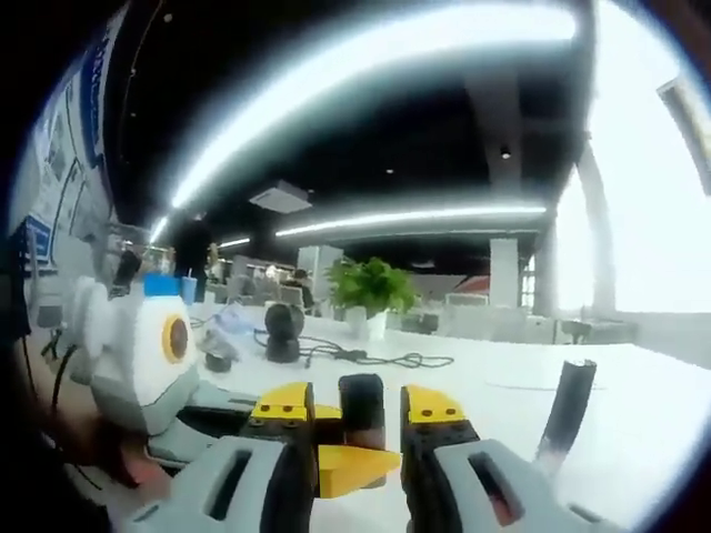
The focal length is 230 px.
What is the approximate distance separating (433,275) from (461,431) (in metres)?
4.799

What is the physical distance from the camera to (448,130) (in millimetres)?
2077

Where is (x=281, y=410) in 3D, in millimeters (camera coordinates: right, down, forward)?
(-33, 53, 77)

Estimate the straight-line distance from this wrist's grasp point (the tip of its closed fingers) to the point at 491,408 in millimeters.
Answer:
302

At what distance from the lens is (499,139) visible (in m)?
1.982

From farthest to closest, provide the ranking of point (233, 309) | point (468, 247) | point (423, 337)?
point (468, 247) → point (423, 337) → point (233, 309)

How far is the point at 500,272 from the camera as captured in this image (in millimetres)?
4162

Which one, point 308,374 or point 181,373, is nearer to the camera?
point 181,373

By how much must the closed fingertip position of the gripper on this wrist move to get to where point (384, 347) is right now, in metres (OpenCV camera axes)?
(0.052, 0.193, 0.651)

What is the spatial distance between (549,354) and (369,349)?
0.644 m

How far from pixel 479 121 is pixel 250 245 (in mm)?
4897

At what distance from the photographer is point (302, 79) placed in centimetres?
152.0

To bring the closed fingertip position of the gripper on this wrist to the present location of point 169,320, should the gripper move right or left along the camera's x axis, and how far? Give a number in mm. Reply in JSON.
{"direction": "left", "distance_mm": 113}

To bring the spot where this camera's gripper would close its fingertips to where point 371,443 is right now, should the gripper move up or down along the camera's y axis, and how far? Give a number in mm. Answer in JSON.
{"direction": "down", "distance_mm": 35}

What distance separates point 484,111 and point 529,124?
0.547 metres

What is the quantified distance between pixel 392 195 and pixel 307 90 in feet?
7.162

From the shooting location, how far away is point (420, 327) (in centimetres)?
335.3

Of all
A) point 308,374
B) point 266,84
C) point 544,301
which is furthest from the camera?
point 544,301

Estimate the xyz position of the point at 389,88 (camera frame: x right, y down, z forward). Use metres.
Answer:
(0.208, -1.692, 1.641)

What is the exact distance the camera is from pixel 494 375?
1.521 ft

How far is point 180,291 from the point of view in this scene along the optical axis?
3.227 ft

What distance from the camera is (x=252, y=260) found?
4.767 meters

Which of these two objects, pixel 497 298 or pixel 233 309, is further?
pixel 497 298

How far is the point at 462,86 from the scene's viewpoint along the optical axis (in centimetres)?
145.7

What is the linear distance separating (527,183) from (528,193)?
0.924ft

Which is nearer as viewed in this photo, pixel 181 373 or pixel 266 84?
pixel 181 373

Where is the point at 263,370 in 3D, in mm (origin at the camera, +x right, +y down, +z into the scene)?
(-203, 190, 408)
